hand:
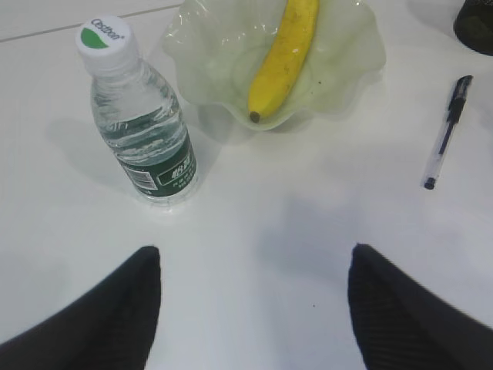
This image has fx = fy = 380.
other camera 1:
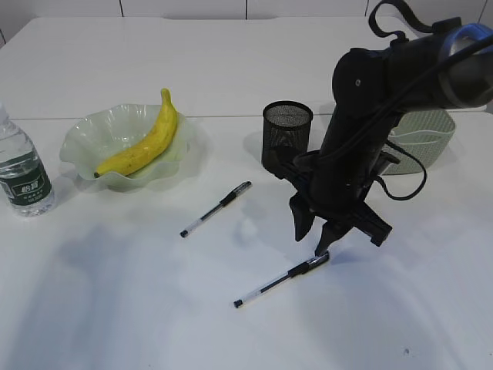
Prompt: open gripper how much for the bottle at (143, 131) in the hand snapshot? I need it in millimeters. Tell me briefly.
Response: Just about 57 mm.

